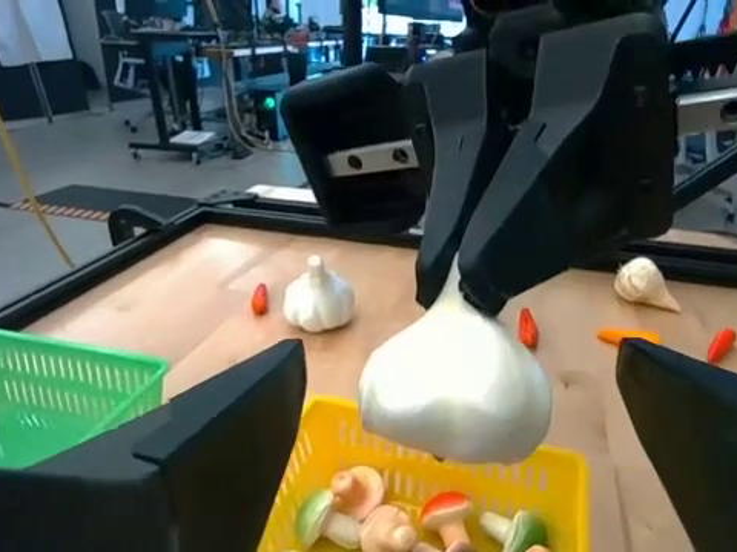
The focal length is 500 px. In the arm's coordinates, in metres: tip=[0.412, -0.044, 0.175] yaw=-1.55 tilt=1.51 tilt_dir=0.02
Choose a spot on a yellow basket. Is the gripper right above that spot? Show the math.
Yellow basket: pixel (575, 469)
Spot straight below the gripper: (463, 367)
Error right in the image ~ 0.073 m
Error up in the image ~ 0.093 m (measured parallel to the ground, though from here the point appears below the landing spot)
Image right, in the arm's axes = (cos(yaw), sin(yaw)) = (cos(-1.55), sin(-1.55)) = (0.021, -1.000)
Image up, in the arm's axes = (-sin(yaw), cos(yaw)) = (1.000, 0.021)
Move = error right * image right + error up * image up = 0.073 * (0.021, -1.000) + 0.093 * (1.000, 0.021) = (0.095, -0.071) m
Goal = tip + move = (0.412, -0.044) + (0.095, -0.071) = (0.507, -0.115) m
Distance to move = sqrt(0.095**2 + (-0.071)**2) = 0.119 m
Lined up (within 0.02 m)? 0.119 >= 0.02, so no
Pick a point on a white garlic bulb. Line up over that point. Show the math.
White garlic bulb: pixel (456, 382)
Spot straight below the gripper: (463, 367)
Error right in the image ~ -0.003 m
Error up in the image ~ -0.018 m
Image right, in the arm's axes = (cos(yaw), sin(yaw)) = (cos(-1.55), sin(-1.55)) = (0.021, -1.000)
Image up, in the arm's axes = (-sin(yaw), cos(yaw)) = (1.000, 0.021)
Move = error right * image right + error up * image up = -0.003 * (0.021, -1.000) + (-0.018) * (1.000, 0.021) = (-0.018, 0.003) m
Goal = tip + move = (0.412, -0.044) + (-0.018, 0.003) = (0.394, -0.041) m
Distance to move = sqrt((-0.018)**2 + 0.003**2) = 0.018 m
Lined up before moving (within 0.02 m)? 0.018 < 0.02, so yes
